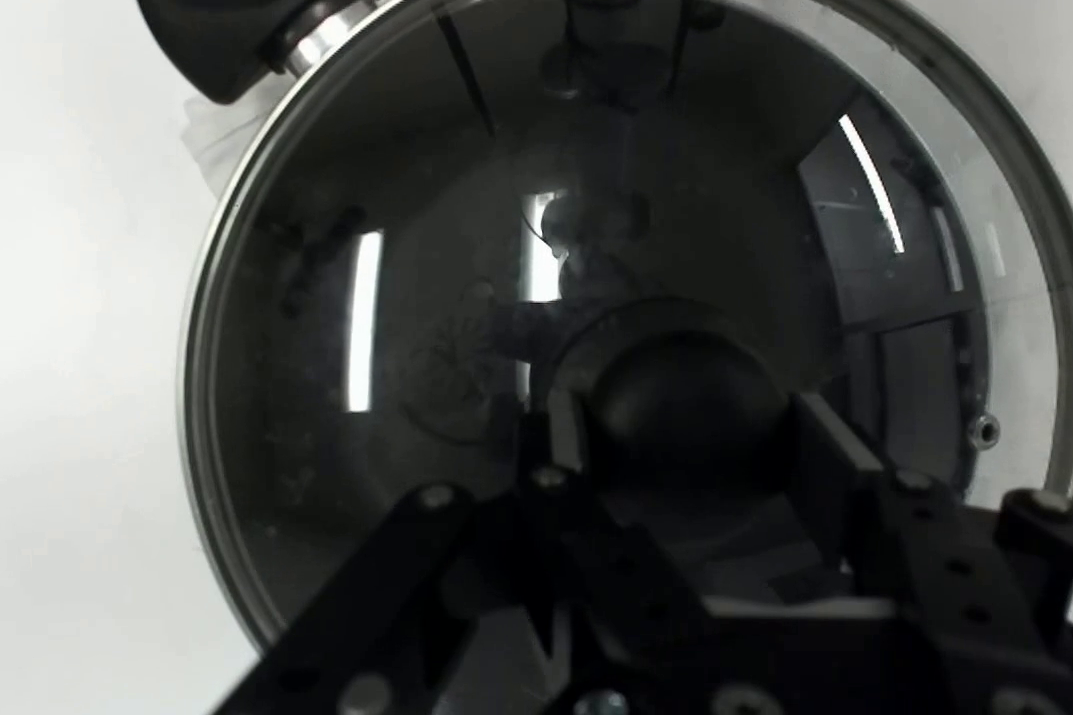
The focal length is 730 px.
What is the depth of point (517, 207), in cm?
20.7
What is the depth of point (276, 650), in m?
0.087
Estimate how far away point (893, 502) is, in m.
0.121
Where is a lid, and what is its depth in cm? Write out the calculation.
Pixel: (555, 168)
Endpoints: (186, 346), (1060, 192)
Span in pixels = √((1060 - 186)² + (346 - 192)²) = 887 px
Real span ≈ 24.7 cm
Distance from the camera = focal length × real span / span in pixels = 730 × 24.7 / 887 = 20.3 cm
